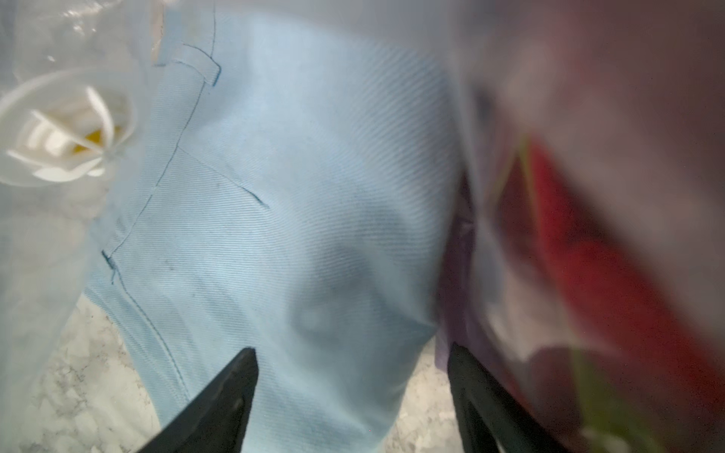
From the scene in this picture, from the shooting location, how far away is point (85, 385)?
259 mm

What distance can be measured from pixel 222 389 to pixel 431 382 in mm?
104

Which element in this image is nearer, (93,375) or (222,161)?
(222,161)

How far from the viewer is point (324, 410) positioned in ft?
0.412

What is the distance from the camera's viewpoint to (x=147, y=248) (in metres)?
0.175

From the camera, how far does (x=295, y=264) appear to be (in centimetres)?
11.8

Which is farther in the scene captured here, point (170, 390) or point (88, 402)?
point (88, 402)

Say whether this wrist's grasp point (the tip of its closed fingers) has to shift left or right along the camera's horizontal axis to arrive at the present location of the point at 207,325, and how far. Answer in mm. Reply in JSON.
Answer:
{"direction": "left", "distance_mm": 90}

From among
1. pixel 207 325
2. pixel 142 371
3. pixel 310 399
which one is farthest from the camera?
pixel 142 371

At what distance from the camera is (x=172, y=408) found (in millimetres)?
170

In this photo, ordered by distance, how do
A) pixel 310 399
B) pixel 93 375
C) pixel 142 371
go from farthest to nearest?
pixel 93 375, pixel 142 371, pixel 310 399

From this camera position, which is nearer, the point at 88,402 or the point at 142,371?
the point at 142,371

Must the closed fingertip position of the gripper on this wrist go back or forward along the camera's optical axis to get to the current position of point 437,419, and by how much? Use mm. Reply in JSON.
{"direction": "forward", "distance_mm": 36}

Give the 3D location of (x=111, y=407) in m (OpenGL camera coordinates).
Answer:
(-0.229, -0.166, -0.240)

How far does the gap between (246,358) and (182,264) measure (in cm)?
10.1

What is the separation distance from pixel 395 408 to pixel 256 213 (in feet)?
0.368

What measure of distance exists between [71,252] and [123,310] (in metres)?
0.175

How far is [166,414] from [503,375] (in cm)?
21.1

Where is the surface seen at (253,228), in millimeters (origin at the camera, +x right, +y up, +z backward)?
(-51, -4, -130)

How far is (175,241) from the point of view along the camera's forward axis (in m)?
0.158

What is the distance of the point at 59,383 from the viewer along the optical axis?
279 mm

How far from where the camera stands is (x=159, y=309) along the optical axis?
0.171 metres

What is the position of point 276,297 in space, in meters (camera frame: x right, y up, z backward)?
(-0.038, -0.036, -0.126)

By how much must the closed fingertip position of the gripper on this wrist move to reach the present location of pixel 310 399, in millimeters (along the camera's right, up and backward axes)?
(-22, -34, -32)

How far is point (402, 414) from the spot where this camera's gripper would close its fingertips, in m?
0.069

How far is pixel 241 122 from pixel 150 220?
104 mm

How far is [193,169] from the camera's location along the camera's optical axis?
149mm
